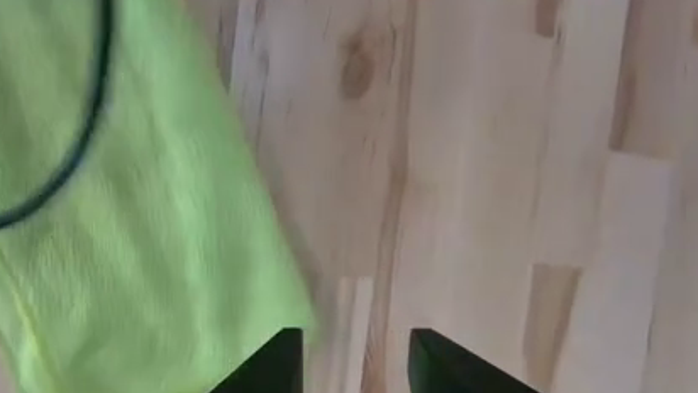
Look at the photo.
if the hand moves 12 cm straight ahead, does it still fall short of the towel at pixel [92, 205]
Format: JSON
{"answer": true}

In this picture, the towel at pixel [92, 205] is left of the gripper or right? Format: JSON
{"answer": "left"}

